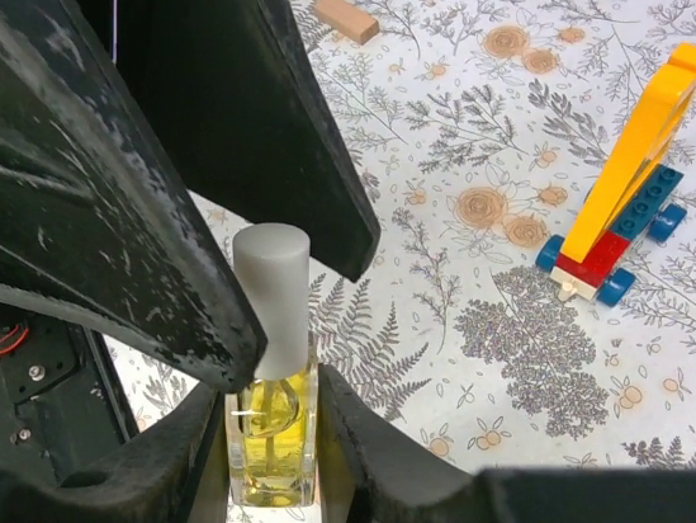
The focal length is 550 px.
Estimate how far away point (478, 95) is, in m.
0.492
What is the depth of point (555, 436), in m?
0.368
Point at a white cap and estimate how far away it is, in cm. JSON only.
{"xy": [269, 244], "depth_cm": 10.4}
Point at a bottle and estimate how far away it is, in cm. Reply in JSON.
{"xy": [273, 409], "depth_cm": 11.5}
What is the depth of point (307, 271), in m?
0.107
